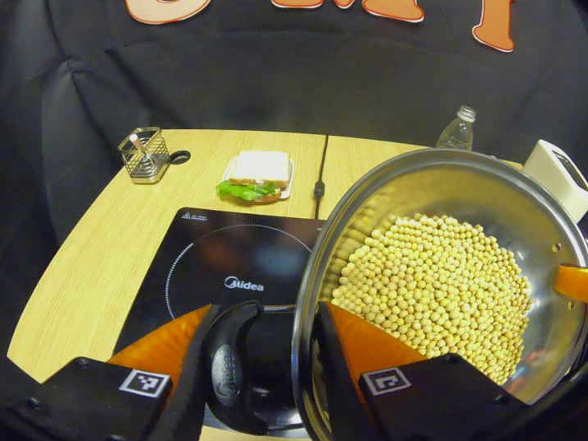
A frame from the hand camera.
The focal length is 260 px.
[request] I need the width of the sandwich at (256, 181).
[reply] 103 mm
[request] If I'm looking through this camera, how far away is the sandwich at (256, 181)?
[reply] 411 mm
